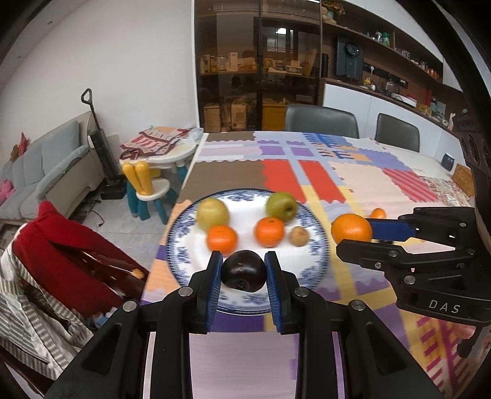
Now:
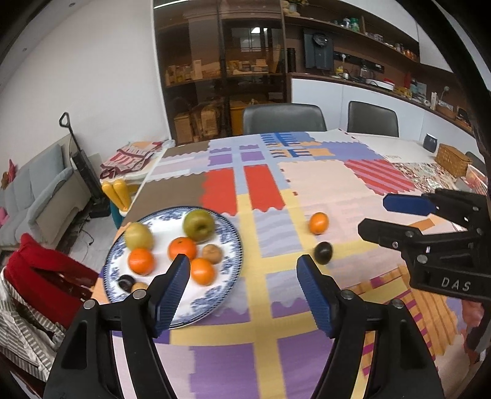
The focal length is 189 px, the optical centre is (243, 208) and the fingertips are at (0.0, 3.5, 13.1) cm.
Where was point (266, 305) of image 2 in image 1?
[351, 284]
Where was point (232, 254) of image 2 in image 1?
[317, 237]
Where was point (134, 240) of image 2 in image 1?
[212, 217]
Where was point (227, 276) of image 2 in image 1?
[318, 257]
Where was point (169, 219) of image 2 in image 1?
[239, 200]
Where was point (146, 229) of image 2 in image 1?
[224, 206]
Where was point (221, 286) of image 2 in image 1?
[314, 266]
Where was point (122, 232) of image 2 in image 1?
[185, 208]
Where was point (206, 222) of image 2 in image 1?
[292, 204]
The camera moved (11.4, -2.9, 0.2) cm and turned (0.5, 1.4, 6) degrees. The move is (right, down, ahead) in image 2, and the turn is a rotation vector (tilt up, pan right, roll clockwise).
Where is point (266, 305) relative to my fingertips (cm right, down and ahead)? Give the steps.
Match in image 1: (351, 284)
Lens distortion: too large to triangulate
Estimated depth: about 19.8 cm
Right of the camera: about 2.7 cm
Down from the camera: about 11.2 cm
Offset = (right, down, depth) - fingertips = (2.7, 11.2, 19.8) - (0.0, 3.5, 13.1) = (2.7, 7.7, 6.7) cm
Would the fingertips close on that exact spot? no
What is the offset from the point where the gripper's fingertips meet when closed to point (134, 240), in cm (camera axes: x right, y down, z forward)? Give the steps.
Match in image 1: (212, 217)
Lens distortion: too large to triangulate
Estimated depth: about 23.7 cm
Right of the camera: about -15.7 cm
Down from the camera: about 4.6 cm
Offset = (right, down, depth) - fingertips = (-15.7, 4.6, 23.7) - (0.0, 3.5, 13.1) = (-15.7, 1.1, 10.6) cm
Would the fingertips close on that exact spot? no
